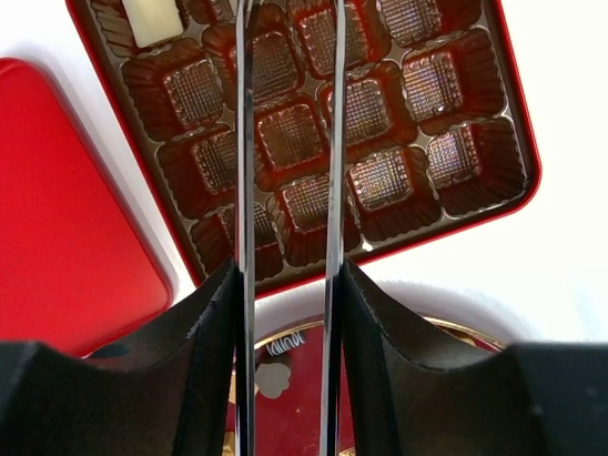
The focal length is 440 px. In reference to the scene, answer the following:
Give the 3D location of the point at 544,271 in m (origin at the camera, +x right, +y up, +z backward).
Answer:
(0.154, -0.028, -0.281)

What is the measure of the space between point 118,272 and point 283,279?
0.126 m

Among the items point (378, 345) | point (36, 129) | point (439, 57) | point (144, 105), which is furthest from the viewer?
point (36, 129)

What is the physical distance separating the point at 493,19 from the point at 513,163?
0.229 feet

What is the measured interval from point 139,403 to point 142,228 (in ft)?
0.807

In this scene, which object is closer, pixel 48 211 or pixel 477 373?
pixel 477 373

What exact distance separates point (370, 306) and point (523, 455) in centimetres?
6.4

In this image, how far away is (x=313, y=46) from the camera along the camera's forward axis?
0.241 meters

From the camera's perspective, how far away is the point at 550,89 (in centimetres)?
25.0

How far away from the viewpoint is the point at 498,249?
0.911 ft

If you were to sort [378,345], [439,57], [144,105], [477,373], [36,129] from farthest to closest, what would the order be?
[36,129], [439,57], [144,105], [378,345], [477,373]

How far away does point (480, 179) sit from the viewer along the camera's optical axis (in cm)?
25.4

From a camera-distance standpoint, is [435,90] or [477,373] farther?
[435,90]

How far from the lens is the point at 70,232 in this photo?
28.2 centimetres

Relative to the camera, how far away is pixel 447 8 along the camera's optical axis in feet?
0.730

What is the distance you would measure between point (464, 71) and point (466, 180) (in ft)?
0.206

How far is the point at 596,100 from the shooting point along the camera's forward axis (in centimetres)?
25.1

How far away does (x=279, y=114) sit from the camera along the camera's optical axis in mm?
254

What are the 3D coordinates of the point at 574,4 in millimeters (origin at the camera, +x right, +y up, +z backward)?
(150, 124, -238)

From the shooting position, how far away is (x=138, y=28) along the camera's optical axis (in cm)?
22.6

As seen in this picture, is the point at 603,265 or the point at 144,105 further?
the point at 603,265

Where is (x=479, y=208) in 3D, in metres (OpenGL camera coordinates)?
(0.089, 0.010, -0.220)

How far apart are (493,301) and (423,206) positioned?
9.5 centimetres
